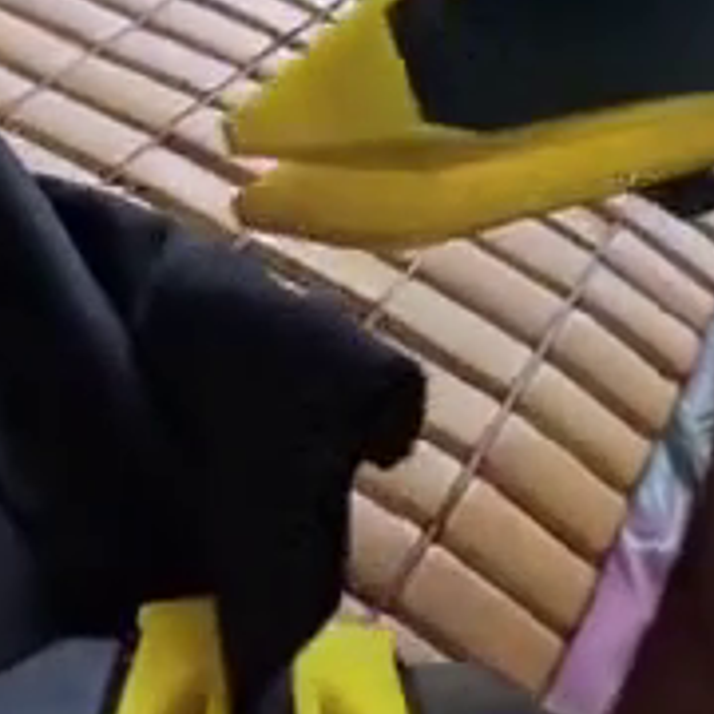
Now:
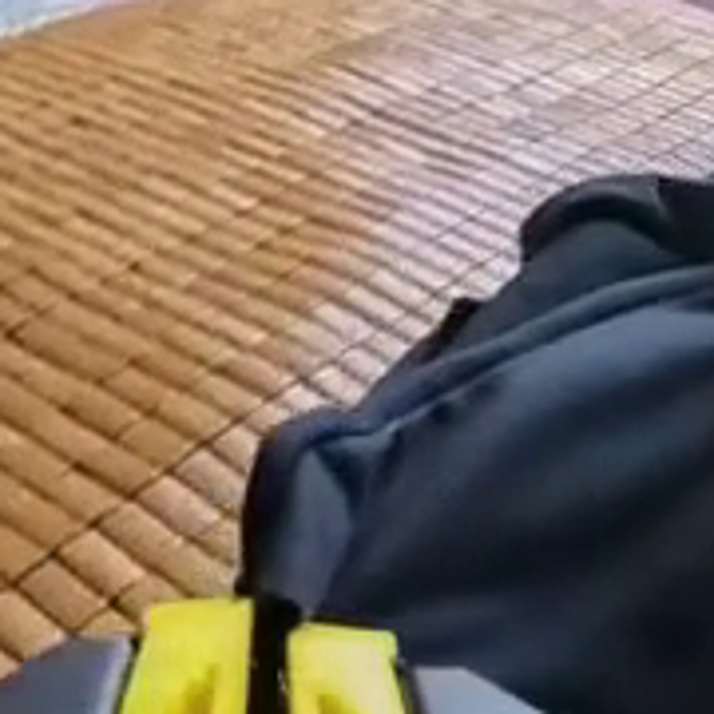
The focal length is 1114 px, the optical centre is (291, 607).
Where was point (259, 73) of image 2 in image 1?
out of view
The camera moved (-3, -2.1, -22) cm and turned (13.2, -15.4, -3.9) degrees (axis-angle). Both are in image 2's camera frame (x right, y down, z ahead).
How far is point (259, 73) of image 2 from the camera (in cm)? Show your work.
In image 1: out of view, so can't triangulate
Depth by eye ≈ 93.5 cm
